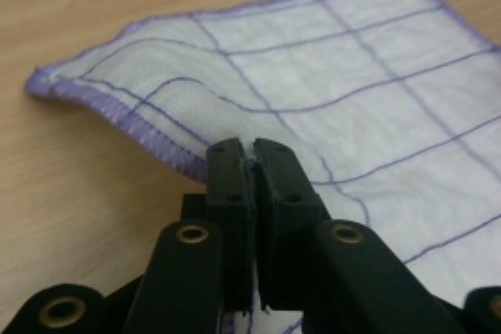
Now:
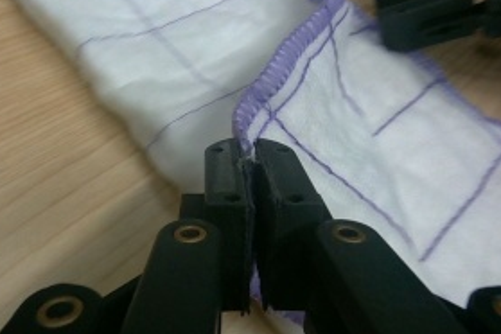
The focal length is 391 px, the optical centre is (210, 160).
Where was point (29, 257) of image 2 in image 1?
hidden
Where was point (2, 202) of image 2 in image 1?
hidden
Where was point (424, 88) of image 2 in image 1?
out of view
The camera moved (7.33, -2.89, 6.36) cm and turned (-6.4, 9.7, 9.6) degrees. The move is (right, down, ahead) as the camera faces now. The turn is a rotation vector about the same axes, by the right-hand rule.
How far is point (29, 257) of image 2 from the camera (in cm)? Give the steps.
Match in image 1: hidden, so can't triangulate
Depth by eye ≈ 11.6 cm
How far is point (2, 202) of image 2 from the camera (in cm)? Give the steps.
Match in image 1: hidden, so can't triangulate
Depth by eye ≈ 12.2 cm
